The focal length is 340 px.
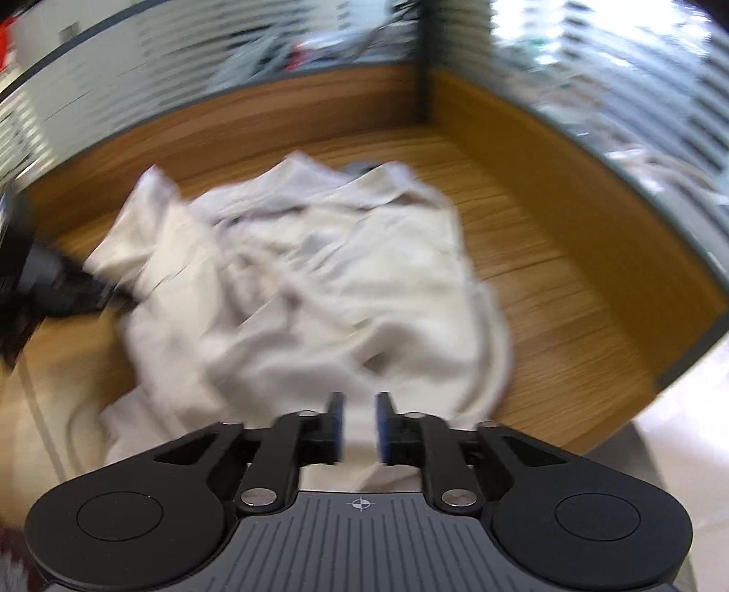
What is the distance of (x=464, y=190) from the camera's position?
0.381 meters

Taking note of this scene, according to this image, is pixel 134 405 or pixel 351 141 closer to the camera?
pixel 134 405

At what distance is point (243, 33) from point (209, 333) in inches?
18.94

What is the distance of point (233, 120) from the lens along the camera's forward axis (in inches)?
16.57

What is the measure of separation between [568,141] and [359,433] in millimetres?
312

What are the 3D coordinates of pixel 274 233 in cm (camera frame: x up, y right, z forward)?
(8.4, -8.7, 33.6)

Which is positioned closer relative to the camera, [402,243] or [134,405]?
[134,405]

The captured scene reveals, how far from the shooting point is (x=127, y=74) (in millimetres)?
352

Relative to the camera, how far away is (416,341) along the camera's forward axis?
0.772 feet

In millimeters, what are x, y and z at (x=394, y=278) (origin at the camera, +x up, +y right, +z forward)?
(31, 30, 286)

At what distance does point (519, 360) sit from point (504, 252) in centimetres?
12.2

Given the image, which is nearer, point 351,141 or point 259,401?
point 259,401

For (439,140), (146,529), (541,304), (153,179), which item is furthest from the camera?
(439,140)

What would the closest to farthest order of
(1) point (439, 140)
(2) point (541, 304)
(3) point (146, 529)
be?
1. (3) point (146, 529)
2. (2) point (541, 304)
3. (1) point (439, 140)

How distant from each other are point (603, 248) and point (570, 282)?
5.2 centimetres

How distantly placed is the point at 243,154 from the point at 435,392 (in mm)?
454

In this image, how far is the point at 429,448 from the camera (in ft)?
0.234

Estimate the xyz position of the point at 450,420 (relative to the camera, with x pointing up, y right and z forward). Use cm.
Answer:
(-6.9, 6.0, 21.1)

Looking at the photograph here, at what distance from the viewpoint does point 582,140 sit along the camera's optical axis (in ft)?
0.758

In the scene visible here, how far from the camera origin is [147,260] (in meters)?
0.305

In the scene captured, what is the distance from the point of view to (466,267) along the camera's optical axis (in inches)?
11.23

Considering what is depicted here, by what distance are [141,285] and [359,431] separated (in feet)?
0.819

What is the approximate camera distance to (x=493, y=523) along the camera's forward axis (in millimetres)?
45
